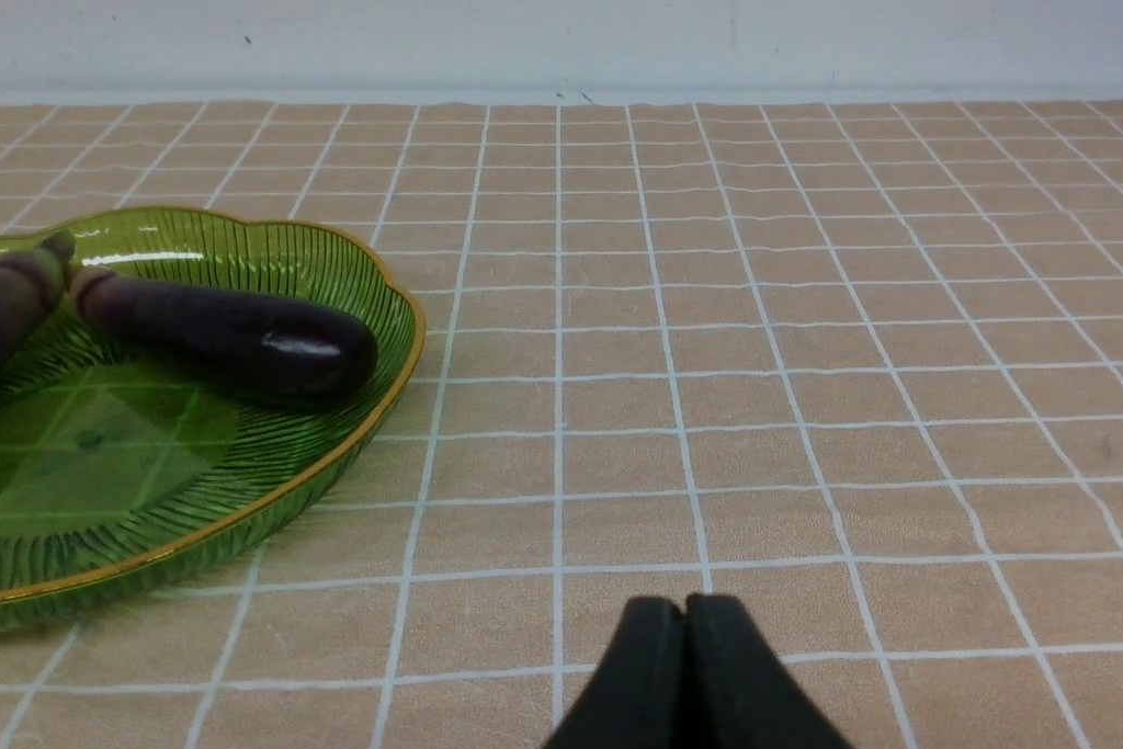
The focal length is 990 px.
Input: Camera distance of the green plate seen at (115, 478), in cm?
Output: That's 35.5 cm.
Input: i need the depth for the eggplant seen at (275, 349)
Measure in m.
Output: Roughly 0.357 m from the viewpoint.
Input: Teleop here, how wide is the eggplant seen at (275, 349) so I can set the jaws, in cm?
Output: Around 3.8 cm, I'd say.
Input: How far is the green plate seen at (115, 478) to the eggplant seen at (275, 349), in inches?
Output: Just about 2.8 in.
